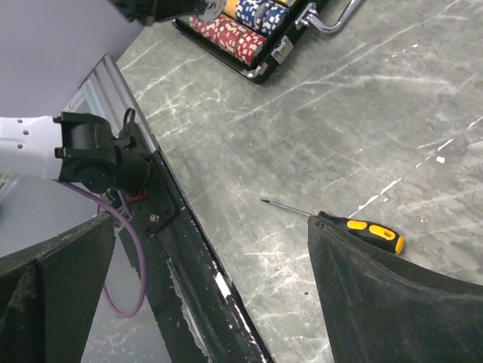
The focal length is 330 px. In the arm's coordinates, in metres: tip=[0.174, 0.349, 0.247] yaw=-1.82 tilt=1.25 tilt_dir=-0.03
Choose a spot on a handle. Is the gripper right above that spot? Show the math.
Handle: at (308, 19)
Where the gripper would land: (341, 257)
Error right in the picture ~ 0.002 m
Error up in the picture ~ 0.272 m
Picture right, in the arm's axes = (cos(yaw), sin(yaw)) = (cos(-1.82), sin(-1.82)) = (-0.247, -0.969)
Picture up, in the arm's axes = (-sin(yaw), cos(yaw)) = (0.969, -0.247)
Move = error right * picture right + error up * picture up = 0.002 * (-0.247, -0.969) + 0.272 * (0.969, -0.247) = (0.263, -0.069) m
New position = tip + move = (0.174, 0.349) + (0.263, -0.069) = (0.437, 0.280) m
Distance to move = sqrt(0.263**2 + (-0.069)**2) = 0.272 m
Lined up (within 0.02 m)? 0.272 >= 0.02, so no
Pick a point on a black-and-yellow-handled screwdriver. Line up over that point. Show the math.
Black-and-yellow-handled screwdriver: at (372, 232)
Where the gripper would land: (341, 257)
Error right in the picture ~ 0.036 m
Error up in the picture ~ 0.018 m
Picture right, in the arm's axes = (cos(yaw), sin(yaw)) = (cos(-1.82), sin(-1.82)) = (-0.247, -0.969)
Picture up, in the arm's axes = (-sin(yaw), cos(yaw)) = (0.969, -0.247)
Move = error right * picture right + error up * picture up = 0.036 * (-0.247, -0.969) + 0.018 * (0.969, -0.247) = (0.009, -0.039) m
New position = tip + move = (0.174, 0.349) + (0.009, -0.039) = (0.183, 0.310) m
Distance to move = sqrt(0.009**2 + (-0.039)**2) = 0.040 m
Lined up before the move (within 0.02 m)? 0.040 >= 0.02, so no
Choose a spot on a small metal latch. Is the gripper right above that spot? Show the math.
Small metal latch: at (281, 51)
Where the gripper would land: (341, 257)
Error right in the picture ~ -0.035 m
Error up in the picture ~ 0.245 m
Picture right, in the arm's axes = (cos(yaw), sin(yaw)) = (cos(-1.82), sin(-1.82)) = (-0.247, -0.969)
Picture up, in the arm's axes = (-sin(yaw), cos(yaw)) = (0.969, -0.247)
Move = error right * picture right + error up * picture up = -0.035 * (-0.247, -0.969) + 0.245 * (0.969, -0.247) = (0.246, -0.027) m
New position = tip + move = (0.174, 0.349) + (0.246, -0.027) = (0.420, 0.322) m
Distance to move = sqrt(0.246**2 + (-0.027)**2) = 0.247 m
Lined up (within 0.02 m)? 0.247 >= 0.02, so no
